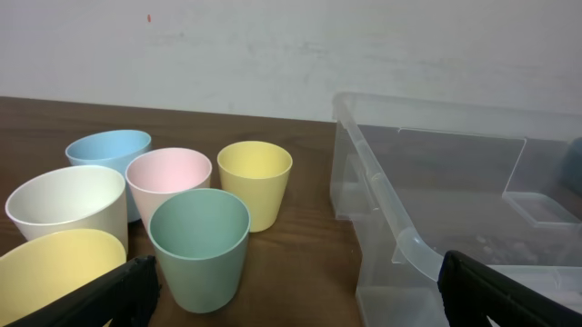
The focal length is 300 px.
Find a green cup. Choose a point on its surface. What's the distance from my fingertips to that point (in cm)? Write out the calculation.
Where the fingertips would meet: at (289, 268), depth ≈ 9.5 cm
Green cup: at (198, 228), depth ≈ 27.0 cm
Ahead = object depth − fingertip depth = 27.0 − 9.5 = 17.5 cm
Right of the fingertips ≈ -8.5 cm
Down from the fingertips ≈ 2.5 cm
Total distance = √(ahead² + right² + down²) = √(17.5² + (-8.5)² + 2.5²) = 19.6 cm
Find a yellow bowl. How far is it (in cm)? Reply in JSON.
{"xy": [64, 259], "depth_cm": 20.6}
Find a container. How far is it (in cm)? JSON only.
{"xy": [456, 173], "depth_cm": 42.9}
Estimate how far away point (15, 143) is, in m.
0.44
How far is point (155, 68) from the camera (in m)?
0.56
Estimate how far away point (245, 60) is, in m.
0.56
